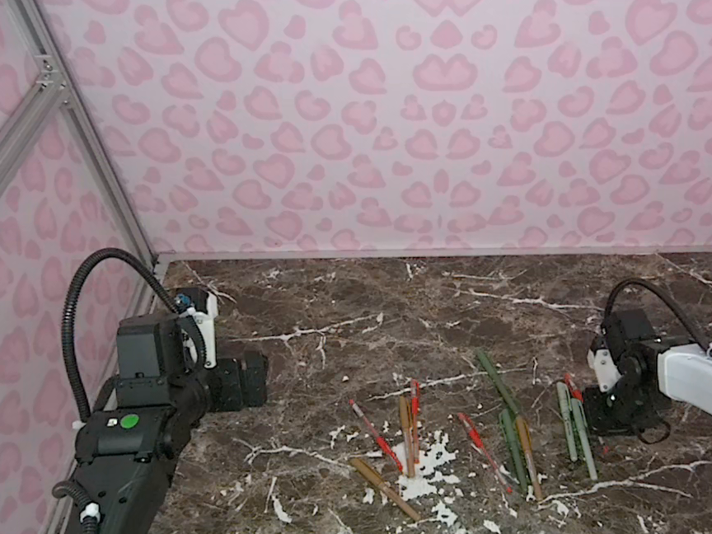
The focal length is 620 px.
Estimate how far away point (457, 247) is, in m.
1.261
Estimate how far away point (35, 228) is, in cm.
93.6
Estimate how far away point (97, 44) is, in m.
0.934
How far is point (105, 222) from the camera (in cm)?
113.5
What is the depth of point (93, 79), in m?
0.985
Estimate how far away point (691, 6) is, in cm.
90.6
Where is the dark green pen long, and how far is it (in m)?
(480, 352), 1.070 m
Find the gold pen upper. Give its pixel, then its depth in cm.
(405, 406), 100.4 cm
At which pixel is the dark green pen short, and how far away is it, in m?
(508, 427), 0.974 m
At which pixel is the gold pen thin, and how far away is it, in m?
(522, 423), 0.986 m
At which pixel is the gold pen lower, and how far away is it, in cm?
(370, 474), 93.2 cm
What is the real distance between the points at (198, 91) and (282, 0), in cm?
21.0
